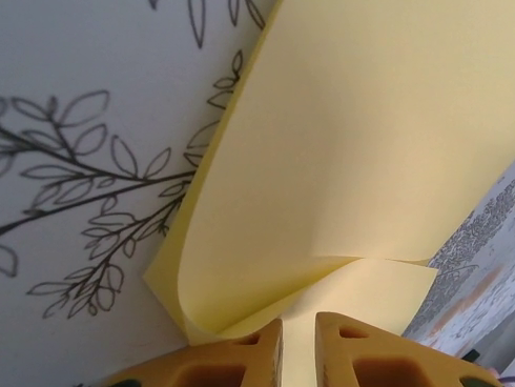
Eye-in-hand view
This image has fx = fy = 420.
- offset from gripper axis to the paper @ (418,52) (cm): right: 2.0 and up: 6.2
